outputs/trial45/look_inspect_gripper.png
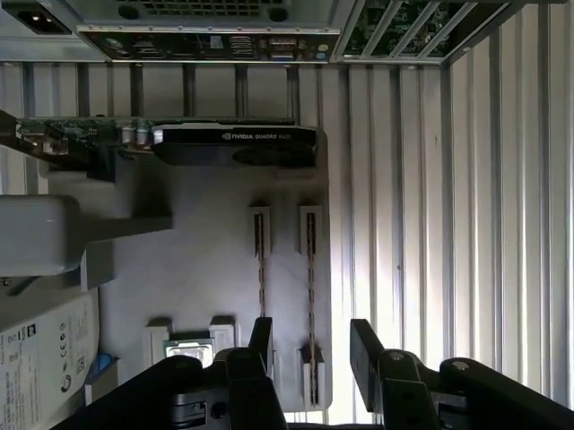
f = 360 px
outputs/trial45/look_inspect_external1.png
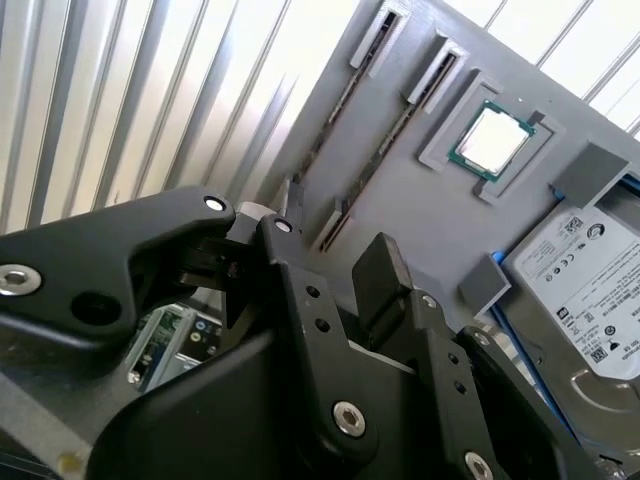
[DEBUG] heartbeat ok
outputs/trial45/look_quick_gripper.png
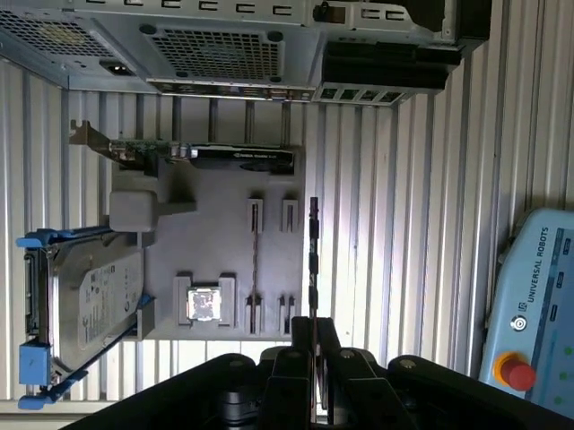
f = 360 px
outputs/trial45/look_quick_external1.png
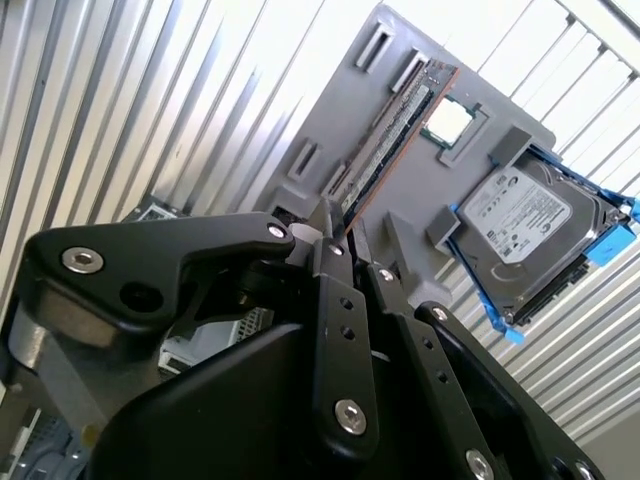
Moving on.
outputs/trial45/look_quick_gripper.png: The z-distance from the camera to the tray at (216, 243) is 0.381 meters.
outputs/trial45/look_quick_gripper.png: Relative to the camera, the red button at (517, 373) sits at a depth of 0.352 meters.
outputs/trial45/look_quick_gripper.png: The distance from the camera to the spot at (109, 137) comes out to 0.377 meters.
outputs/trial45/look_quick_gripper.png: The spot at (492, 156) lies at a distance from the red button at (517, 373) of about 0.229 meters.
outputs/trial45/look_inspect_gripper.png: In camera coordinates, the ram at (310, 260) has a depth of 0.262 meters.
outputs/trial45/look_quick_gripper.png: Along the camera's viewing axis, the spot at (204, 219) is 0.379 meters out.
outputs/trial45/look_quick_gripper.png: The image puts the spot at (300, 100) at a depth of 0.367 meters.
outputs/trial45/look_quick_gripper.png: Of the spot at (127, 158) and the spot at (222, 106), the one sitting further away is the spot at (222, 106).
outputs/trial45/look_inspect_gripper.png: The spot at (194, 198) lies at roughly 0.258 meters from the camera.
